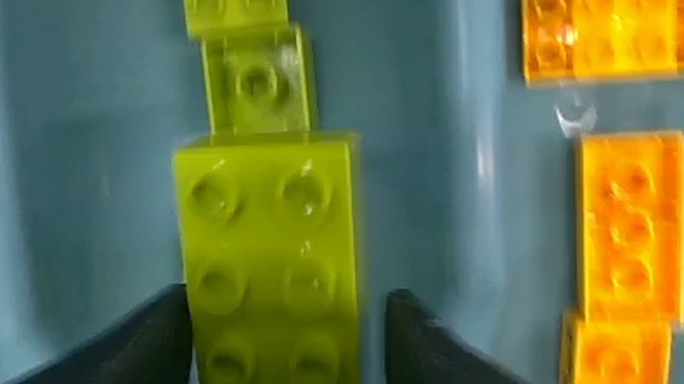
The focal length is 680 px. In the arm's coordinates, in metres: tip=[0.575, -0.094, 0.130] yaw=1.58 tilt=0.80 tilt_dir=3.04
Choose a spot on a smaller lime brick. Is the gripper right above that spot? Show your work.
Smaller lime brick: at (257, 68)
Spot straight below the gripper: (284, 302)
Offset right in the picture ~ -0.004 m
Offset up in the picture ~ 0.060 m
Picture right, in the arm's axes = (cos(yaw), sin(yaw)) = (cos(1.58), sin(1.58)) = (-0.009, 1.000)
Picture up, in the arm's axes = (-sin(yaw), cos(yaw)) = (-1.000, -0.009)
Move = offset right * picture right + offset up * picture up = -0.004 * (-0.009, 1.000) + 0.060 * (-1.000, -0.009) = (-0.060, -0.005) m
Goal = tip + move = (0.575, -0.094) + (-0.060, -0.005) = (0.515, -0.099) m
Distance to move = sqrt((-0.060)**2 + (-0.005)**2) = 0.060 m
Lined up (within 0.02 m)? 0.060 >= 0.02, so no
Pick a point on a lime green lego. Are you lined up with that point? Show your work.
Lime green lego: at (269, 206)
Spot straight below the gripper: (284, 302)
Offset right in the picture ~ -0.005 m
Offset up in the picture ~ 0.022 m
Picture right, in the arm's axes = (cos(yaw), sin(yaw)) = (cos(1.58), sin(1.58)) = (-0.009, 1.000)
Picture up, in the arm's axes = (-sin(yaw), cos(yaw)) = (-1.000, -0.009)
Move = offset right * picture right + offset up * picture up = -0.005 * (-0.009, 1.000) + 0.022 * (-1.000, -0.009) = (-0.022, -0.005) m
Goal = tip + move = (0.575, -0.094) + (-0.022, -0.005) = (0.553, -0.099) m
Distance to move = sqrt((-0.022)**2 + (-0.005)**2) = 0.023 m
Lined up (within 0.02 m)? 0.023 >= 0.02, so no
